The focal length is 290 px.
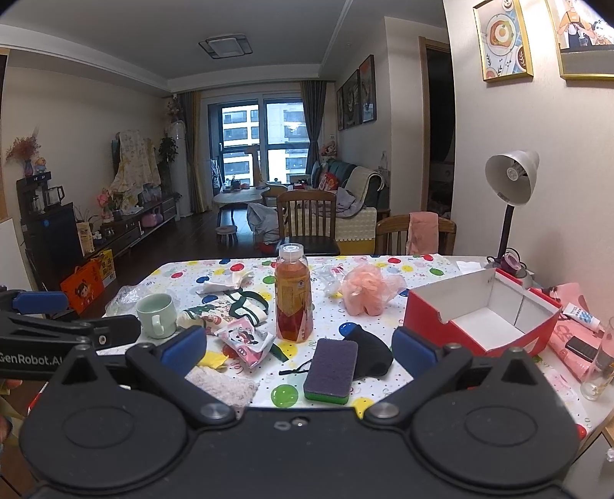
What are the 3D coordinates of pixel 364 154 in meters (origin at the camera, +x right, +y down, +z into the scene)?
(0.681, -1.147, 2.906)

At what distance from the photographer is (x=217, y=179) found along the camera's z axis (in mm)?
4977

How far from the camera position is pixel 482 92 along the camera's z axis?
2.849 feet

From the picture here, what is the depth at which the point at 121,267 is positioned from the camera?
8.907 ft

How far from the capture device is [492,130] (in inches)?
34.37

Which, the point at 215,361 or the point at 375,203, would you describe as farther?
the point at 375,203

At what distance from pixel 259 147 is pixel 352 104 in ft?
7.269

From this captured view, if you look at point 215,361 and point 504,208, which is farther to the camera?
point 504,208

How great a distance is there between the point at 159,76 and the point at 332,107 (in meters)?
2.971

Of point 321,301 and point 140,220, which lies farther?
point 140,220

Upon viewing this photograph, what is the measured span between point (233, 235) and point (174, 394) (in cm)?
353.5

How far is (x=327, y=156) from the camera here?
15.469 feet

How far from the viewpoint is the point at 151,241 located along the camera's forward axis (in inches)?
137.89

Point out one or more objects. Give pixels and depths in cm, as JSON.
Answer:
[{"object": "pink bath pouf", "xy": [365, 288], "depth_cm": 57.3}, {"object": "open red box", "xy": [481, 316], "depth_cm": 55.4}, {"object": "grey fluffy cloth", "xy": [225, 386], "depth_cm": 40.2}, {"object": "black cloth", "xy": [370, 354], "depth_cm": 45.3}, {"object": "juice bottle", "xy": [293, 293], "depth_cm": 49.3}, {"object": "purple-and-green sponge", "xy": [331, 370], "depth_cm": 40.8}]

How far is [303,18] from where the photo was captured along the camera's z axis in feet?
7.119

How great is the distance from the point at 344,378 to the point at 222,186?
509.7 cm

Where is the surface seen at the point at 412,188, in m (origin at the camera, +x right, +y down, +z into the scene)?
(0.929, -0.610, 2.231)

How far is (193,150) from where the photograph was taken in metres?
4.497
